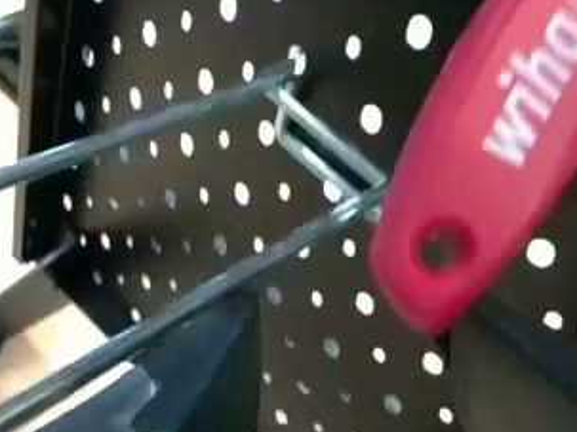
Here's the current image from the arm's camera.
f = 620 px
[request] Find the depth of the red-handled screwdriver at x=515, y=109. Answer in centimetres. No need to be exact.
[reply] 8 centimetres
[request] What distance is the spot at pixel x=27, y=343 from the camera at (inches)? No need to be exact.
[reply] 11 inches
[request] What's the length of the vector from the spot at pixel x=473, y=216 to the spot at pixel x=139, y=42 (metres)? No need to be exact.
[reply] 0.15 metres
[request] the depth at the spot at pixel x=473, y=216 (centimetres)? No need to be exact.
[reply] 8 centimetres
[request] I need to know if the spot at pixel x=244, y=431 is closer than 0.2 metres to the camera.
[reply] Yep
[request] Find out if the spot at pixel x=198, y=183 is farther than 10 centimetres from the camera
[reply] Yep
